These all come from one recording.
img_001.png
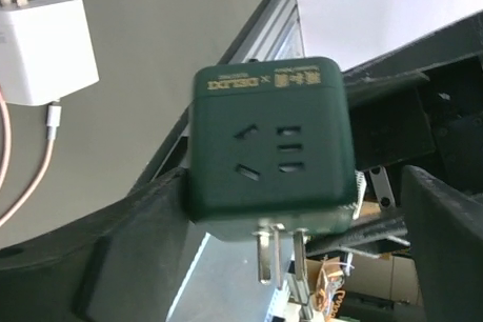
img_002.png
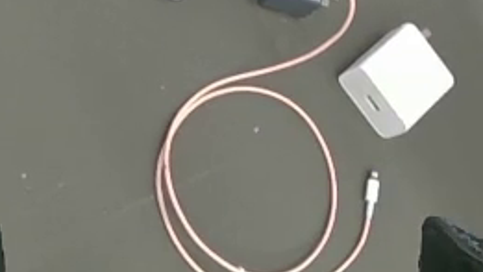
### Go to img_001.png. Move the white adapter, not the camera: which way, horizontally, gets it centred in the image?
right

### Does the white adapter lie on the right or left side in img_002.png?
right

